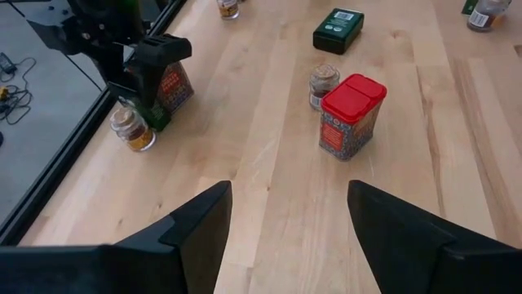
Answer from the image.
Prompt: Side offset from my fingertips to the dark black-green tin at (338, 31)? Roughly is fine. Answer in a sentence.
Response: The lateral move that lines the hand up with the dark black-green tin is 112 mm to the right.

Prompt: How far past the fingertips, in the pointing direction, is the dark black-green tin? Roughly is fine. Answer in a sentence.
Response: Looking down the gripper's axis, the fingertips are behind the dark black-green tin by 376 mm.

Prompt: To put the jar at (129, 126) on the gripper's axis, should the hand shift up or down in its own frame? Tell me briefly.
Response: Move down.

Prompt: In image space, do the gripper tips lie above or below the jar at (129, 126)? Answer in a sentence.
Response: In the picture, the gripper tips are below the jar at (129, 126).

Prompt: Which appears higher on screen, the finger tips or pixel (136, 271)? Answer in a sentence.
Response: The finger tips are higher in the picture.

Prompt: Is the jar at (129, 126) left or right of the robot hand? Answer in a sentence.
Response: To line up with the jar at (129, 126), the gripper must shift left.

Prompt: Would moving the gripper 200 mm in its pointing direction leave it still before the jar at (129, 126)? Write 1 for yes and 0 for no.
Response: 1

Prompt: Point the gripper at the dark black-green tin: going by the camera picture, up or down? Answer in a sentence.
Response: To be aimed dead at the dark black-green tin, I should move in my camera view up.

